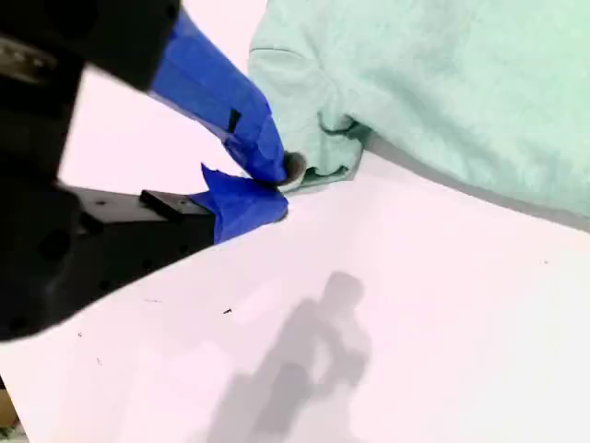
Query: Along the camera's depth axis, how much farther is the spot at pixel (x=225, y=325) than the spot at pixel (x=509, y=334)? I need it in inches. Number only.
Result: 2.3
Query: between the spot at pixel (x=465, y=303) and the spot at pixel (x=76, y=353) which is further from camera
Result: spot at pixel (x=76, y=353)
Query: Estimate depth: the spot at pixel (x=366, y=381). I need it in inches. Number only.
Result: 5.8
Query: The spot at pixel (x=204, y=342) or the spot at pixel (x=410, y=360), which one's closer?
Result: spot at pixel (x=410, y=360)
